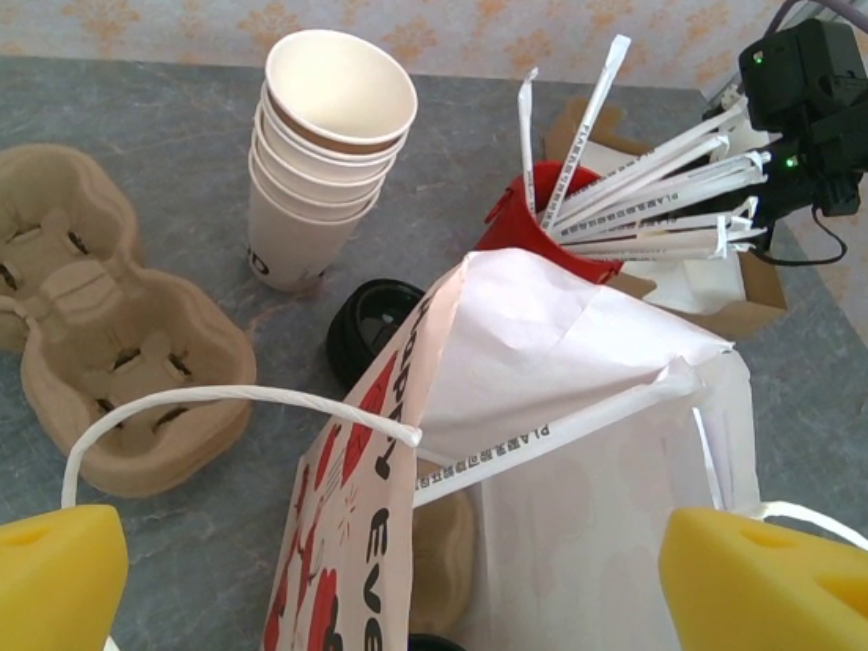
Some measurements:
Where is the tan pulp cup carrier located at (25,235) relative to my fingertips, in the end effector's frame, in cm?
Left 22.9 cm / down 5.5 cm / forward 29.2 cm.
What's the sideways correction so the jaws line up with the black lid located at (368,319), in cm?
Left 1.7 cm.
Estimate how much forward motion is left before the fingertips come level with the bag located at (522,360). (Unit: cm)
Around 14.6 cm.
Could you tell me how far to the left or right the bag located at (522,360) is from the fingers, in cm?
Right 5.2 cm.
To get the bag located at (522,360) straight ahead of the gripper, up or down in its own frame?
Down.
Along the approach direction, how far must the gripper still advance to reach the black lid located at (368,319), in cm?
Around 32.1 cm.
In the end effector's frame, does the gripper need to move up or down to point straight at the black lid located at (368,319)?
Down.
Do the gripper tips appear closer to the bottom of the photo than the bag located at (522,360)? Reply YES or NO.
YES.
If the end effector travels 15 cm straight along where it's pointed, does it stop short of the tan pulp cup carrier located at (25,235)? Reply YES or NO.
YES.
